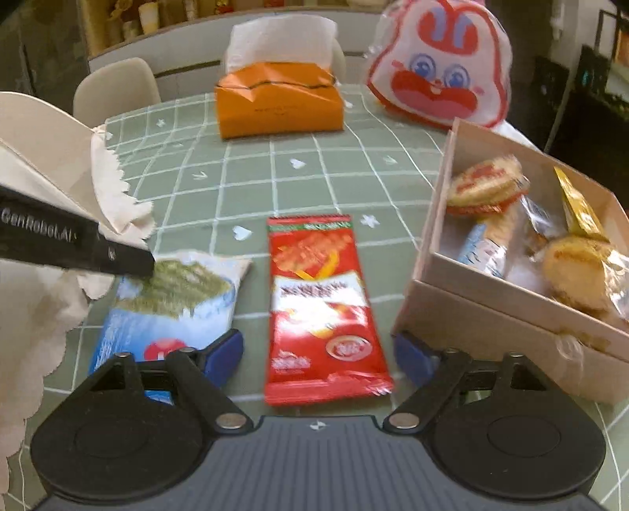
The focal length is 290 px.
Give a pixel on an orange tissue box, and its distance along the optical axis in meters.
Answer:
[279, 104], 0.305 meters

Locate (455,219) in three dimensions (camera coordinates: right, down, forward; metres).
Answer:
(0.114, -0.038, 0.223)

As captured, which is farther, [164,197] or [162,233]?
[164,197]

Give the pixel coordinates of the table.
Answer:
(307, 173)

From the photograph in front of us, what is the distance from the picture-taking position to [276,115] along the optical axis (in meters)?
0.312

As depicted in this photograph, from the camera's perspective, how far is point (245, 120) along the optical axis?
0.311 meters

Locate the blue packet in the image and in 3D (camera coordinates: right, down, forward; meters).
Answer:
(173, 311), at (-0.082, 0.026, 0.152)

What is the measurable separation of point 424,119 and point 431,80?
59 mm

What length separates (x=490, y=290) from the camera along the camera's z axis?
0.361 feet

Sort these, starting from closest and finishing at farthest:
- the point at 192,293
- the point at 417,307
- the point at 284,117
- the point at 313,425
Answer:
the point at 313,425
the point at 417,307
the point at 192,293
the point at 284,117

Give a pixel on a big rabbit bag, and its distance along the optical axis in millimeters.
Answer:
(440, 75), 305 millimeters

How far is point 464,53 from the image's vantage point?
10.82 inches

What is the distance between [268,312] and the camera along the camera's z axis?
0.576ft

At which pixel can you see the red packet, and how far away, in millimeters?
(319, 311), 164 millimeters

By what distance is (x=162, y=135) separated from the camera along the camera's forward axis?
0.366m

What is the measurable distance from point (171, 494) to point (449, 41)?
1.485 feet

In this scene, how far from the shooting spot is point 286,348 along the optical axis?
0.150 m

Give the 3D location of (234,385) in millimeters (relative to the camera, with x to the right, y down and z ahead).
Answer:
(-45, 65, 145)

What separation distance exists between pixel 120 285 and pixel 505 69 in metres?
0.500

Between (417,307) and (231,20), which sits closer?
(417,307)

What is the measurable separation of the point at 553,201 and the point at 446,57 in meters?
0.232

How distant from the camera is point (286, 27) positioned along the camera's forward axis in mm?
271
